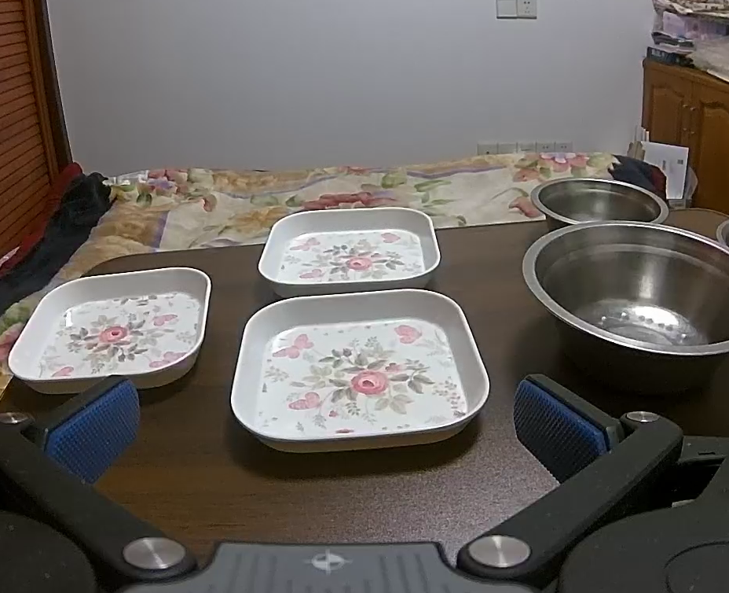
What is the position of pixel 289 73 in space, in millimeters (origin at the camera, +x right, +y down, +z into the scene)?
(-284, -850, 2115)

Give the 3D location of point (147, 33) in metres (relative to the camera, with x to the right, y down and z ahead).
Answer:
(-0.841, -1.012, 1.995)

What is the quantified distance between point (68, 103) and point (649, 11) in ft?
8.077

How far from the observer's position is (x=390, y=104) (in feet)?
7.208

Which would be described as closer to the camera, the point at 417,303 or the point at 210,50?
the point at 417,303

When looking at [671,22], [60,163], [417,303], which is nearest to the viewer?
[417,303]

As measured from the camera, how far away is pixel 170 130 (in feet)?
7.188

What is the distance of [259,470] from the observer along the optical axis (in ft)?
0.985

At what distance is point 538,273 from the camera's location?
0.370 meters

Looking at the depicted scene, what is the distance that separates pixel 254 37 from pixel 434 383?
79.80 inches

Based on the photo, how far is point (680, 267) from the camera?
386mm

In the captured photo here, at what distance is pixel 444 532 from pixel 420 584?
215 millimetres

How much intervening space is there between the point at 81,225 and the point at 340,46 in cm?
130.0

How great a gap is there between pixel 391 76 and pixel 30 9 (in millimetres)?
1395

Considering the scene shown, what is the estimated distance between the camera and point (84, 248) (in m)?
1.118

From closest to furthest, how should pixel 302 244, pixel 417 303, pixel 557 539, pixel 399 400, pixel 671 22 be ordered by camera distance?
pixel 557 539 < pixel 399 400 < pixel 417 303 < pixel 302 244 < pixel 671 22

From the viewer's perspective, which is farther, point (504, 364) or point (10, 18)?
point (10, 18)

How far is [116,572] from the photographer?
0.199ft

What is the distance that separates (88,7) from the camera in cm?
192.3

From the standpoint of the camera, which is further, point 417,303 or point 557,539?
point 417,303

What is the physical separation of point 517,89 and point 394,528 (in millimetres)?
2219

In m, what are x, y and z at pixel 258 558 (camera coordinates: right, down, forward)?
(-0.012, 0.031, 0.063)

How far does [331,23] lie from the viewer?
2.034m
